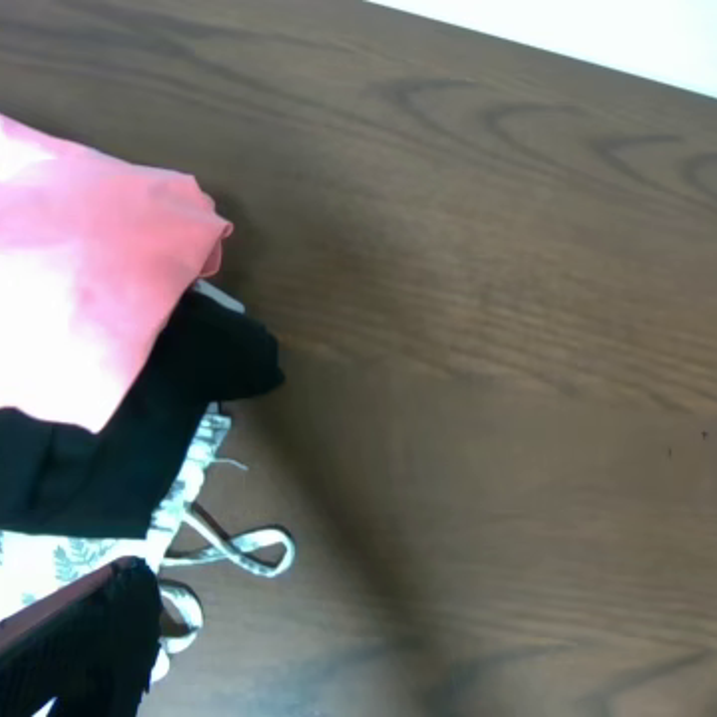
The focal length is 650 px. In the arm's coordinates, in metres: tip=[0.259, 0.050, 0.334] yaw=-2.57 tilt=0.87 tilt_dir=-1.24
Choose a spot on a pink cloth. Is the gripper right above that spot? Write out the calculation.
Pink cloth: pixel (14, 249)
Going straight down, the gripper lands at: (300, 609)
Gap right in the picture ≈ -0.141 m
Gap up in the picture ≈ 0.137 m
Picture right, in the arm's axes = (cos(yaw), sin(yaw)) = (cos(-2.57), sin(-2.57)) = (-0.841, -0.541)
Picture up, in the arm's axes = (-sin(yaw), cos(yaw)) = (0.541, -0.841)
Move = gap right × picture right + gap up × picture up = -0.141 × (-0.841, -0.541) + 0.137 × (0.541, -0.841) = (0.193, -0.039) m
Goal = tip + move = (0.259, 0.050) + (0.193, -0.039) = (0.452, 0.011) m
Distance to move = √(0.193² + (-0.039)²) = 0.197 m
Lined up (within 0.02 m)? 0.197 ≥ 0.02, so no
